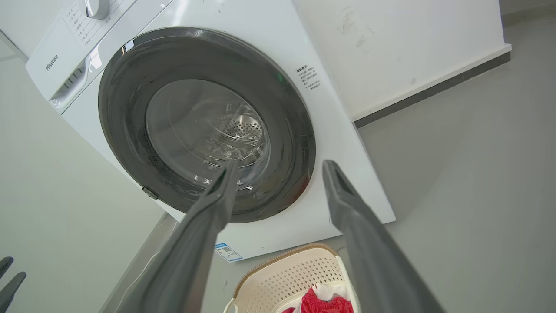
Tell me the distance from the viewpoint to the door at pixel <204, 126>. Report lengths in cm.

54.4 centimetres

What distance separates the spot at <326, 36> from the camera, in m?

0.860 metres

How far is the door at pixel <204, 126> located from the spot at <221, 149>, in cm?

7.9 centimetres

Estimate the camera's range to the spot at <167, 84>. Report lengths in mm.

439 millimetres

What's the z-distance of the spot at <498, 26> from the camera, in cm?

76.5 centimetres

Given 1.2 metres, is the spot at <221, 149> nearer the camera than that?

yes

